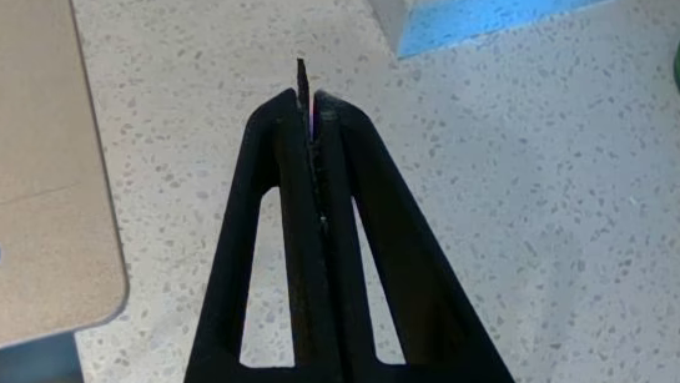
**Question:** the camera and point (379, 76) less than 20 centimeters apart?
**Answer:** No.

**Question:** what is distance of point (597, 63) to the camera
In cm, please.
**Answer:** 38.8 centimeters.

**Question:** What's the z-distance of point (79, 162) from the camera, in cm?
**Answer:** 34.7 centimeters.

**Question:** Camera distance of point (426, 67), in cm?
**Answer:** 37.9 centimeters.

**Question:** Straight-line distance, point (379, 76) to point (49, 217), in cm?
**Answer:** 16.3 centimeters.

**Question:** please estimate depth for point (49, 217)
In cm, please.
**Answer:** 33.7 centimeters.

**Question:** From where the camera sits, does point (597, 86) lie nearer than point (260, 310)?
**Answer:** No.

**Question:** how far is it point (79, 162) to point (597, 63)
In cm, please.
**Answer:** 24.3 centimeters.

